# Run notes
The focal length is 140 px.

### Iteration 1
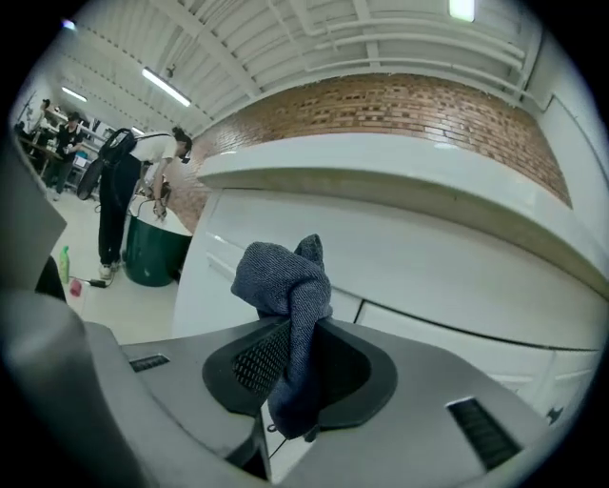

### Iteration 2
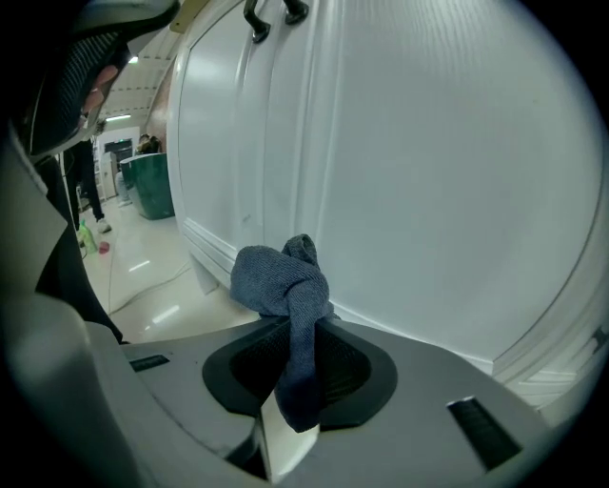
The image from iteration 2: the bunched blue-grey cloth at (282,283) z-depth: 9.8 cm.
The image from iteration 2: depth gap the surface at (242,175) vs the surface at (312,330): 4.3 cm.
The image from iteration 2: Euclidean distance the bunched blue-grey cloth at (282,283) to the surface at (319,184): 7.4 cm.
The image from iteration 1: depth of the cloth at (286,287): 10.3 cm.
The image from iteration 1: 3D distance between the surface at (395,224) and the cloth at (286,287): 12.2 cm.
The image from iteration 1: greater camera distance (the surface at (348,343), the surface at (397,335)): The surface at (397,335).
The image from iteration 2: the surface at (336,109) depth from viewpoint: 7.0 cm.
